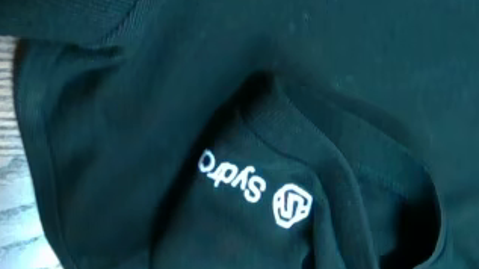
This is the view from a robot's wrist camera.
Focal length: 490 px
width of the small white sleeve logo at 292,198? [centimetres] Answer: It's about 1.4 cm across.
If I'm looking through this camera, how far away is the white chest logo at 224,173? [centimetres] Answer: Its depth is about 17.1 cm.
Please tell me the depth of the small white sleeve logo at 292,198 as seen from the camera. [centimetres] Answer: It's roughly 17.8 cm from the lens.
